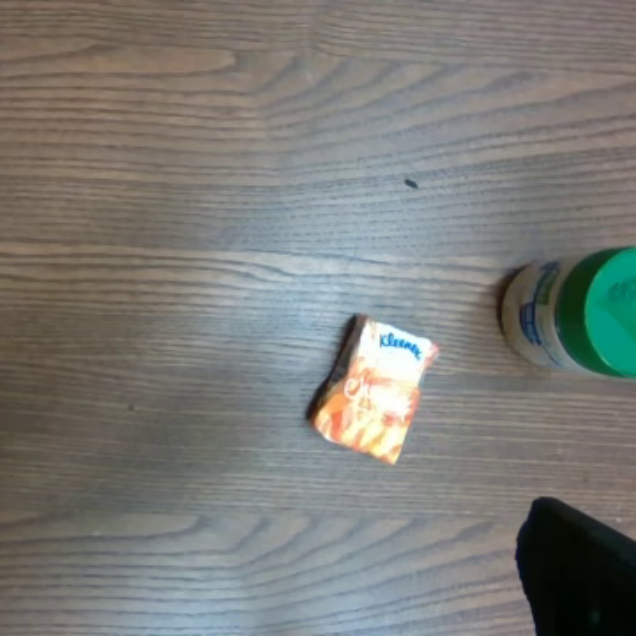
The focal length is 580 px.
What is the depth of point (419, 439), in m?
0.358
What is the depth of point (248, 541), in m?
0.355
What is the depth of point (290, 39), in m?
0.352
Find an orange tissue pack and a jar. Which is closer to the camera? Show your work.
Orange tissue pack: pixel (371, 391), depth ≈ 32.5 cm
Jar: pixel (606, 310), depth ≈ 27.6 cm
Compare the depths: 27.6 < 32.5
Closer: jar
